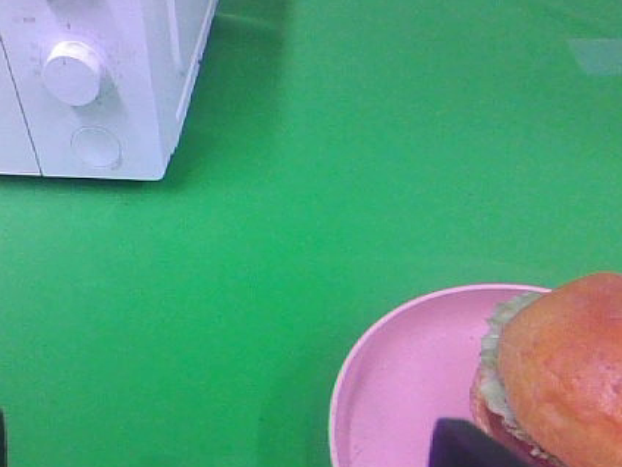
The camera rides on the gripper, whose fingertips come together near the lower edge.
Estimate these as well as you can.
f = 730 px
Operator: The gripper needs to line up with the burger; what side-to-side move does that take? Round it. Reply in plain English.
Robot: 6 in right, roughly.
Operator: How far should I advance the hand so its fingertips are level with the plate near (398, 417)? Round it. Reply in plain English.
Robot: 9 in forward.
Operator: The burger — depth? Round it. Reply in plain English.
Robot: Roughly 11 in from the viewpoint.
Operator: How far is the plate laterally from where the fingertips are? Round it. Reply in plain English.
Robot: Close to 4 in right.
